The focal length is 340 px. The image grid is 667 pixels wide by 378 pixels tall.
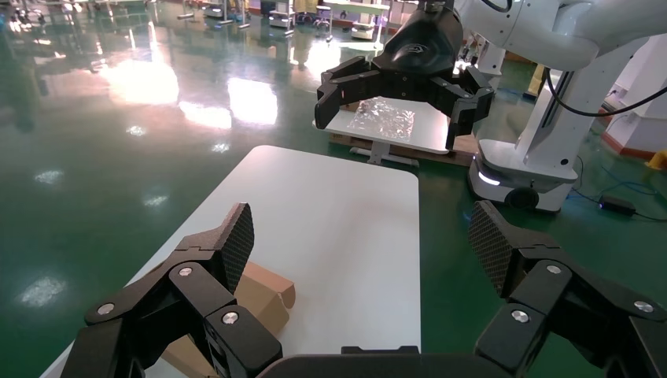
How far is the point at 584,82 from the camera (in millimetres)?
779

